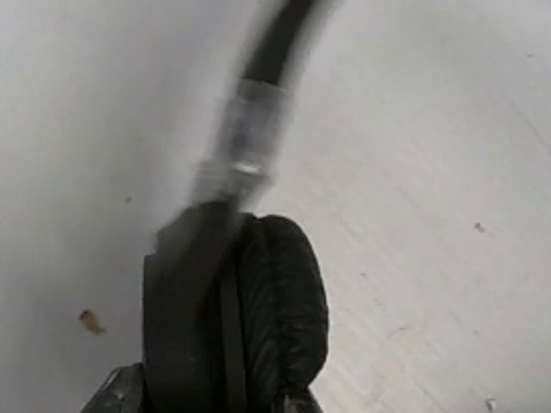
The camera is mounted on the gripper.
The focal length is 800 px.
Query: What's farther from the viewpoint: pixel 468,280 or pixel 144,411?
Result: pixel 468,280
Query: Distance of pixel 337,5 from the lens? [cm] Round it.
Result: 21
Query: What's the camera depth reading for pixel 418,146? [cm] Round it.
Result: 21
Query: Distance from pixel 84,187 to pixel 468,280? [cm] Round it.
Result: 10
Query: Say the depth of pixel 418,260. [cm] Round it.
Result: 21
Query: Check whether the distance from the camera to pixel 84,189 exceeds 33 cm.
Result: nope
Query: Camera-to-pixel 84,187 range? [cm] Round it.
Result: 19
